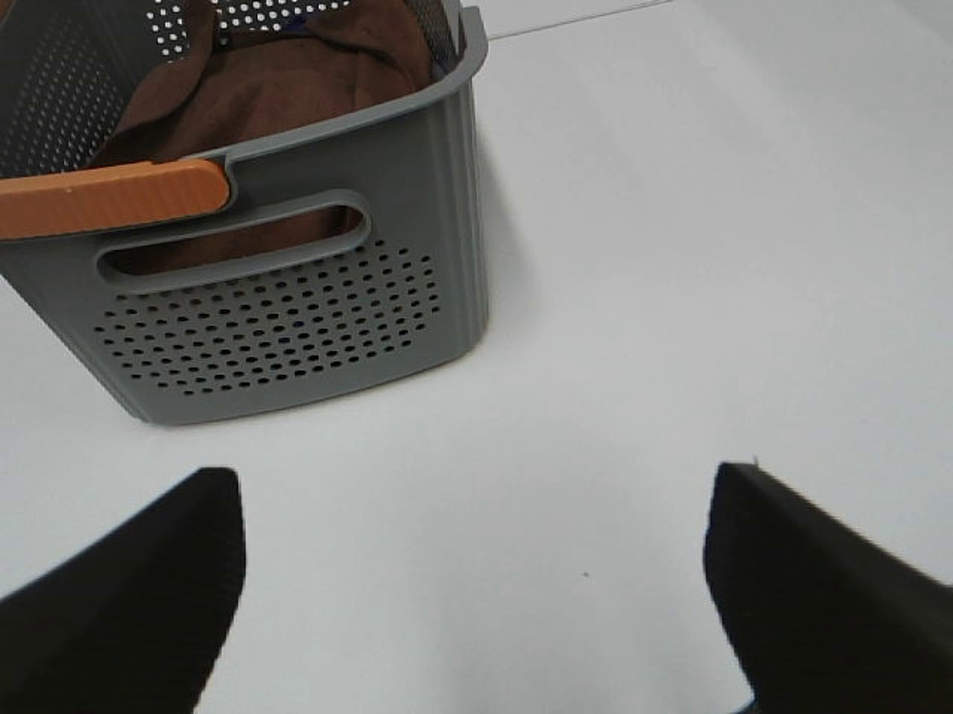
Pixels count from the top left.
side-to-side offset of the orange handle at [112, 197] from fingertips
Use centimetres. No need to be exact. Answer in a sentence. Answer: With respect to the gripper tips, the lateral displacement of the orange handle at [112, 197] is 14cm to the left.
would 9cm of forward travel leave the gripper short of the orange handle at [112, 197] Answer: Yep.
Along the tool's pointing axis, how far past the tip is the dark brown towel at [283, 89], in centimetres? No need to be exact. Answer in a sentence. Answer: The axial distance from the jaws to the dark brown towel at [283, 89] is 37cm.
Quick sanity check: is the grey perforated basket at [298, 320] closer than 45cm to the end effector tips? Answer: Yep.
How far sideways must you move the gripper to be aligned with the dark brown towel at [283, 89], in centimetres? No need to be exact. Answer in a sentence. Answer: Measured sideways from the fingers, the position of the dark brown towel at [283, 89] is 11cm to the left.
